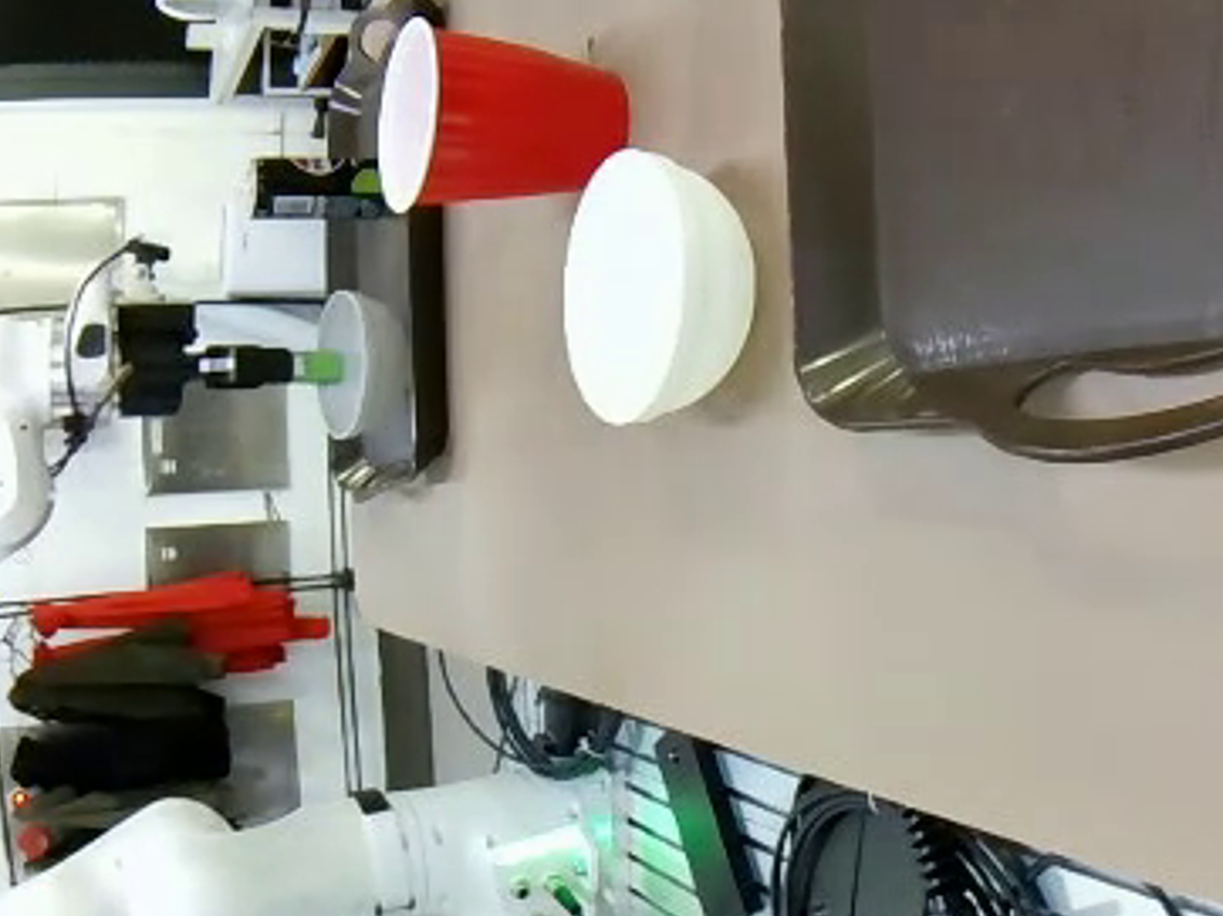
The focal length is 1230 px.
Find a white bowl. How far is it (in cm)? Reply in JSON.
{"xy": [663, 265], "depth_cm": 45.4}
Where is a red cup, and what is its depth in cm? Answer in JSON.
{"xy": [491, 119], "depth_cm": 52.6}
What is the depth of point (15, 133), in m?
3.336
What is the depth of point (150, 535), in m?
3.983
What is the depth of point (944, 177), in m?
0.375
